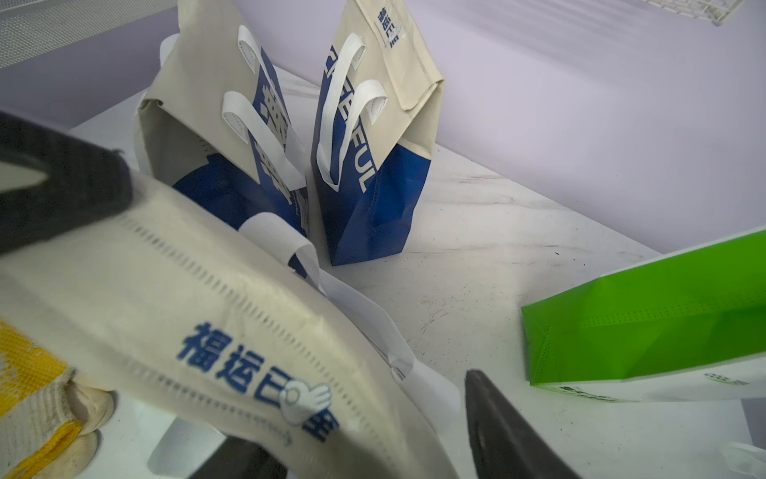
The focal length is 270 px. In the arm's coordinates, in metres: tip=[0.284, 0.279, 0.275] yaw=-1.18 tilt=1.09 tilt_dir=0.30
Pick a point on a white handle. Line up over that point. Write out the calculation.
White handle: at (240, 115)
Where the gripper would land: (340, 420)
Gap right in the picture ≈ -0.104 m
Gap up in the picture ≈ 0.172 m
Picture right, in the arm's axes = (cos(yaw), sin(yaw)) = (cos(-1.18), sin(-1.18)) = (0.381, -0.925)
Picture up, in the arm's axes = (-sin(yaw), cos(yaw)) = (0.925, 0.381)
Move = gap right × picture right + gap up × picture up = -0.104 × (0.381, -0.925) + 0.172 × (0.925, 0.381) = (0.119, 0.162) m
Goal = tip + move = (0.284, 0.279) + (0.119, 0.162) = (0.403, 0.441) m
Length of the move = √(0.119² + 0.162²) = 0.201 m
Already lined up (within 0.02 m)? 0.201 ≥ 0.02, so no
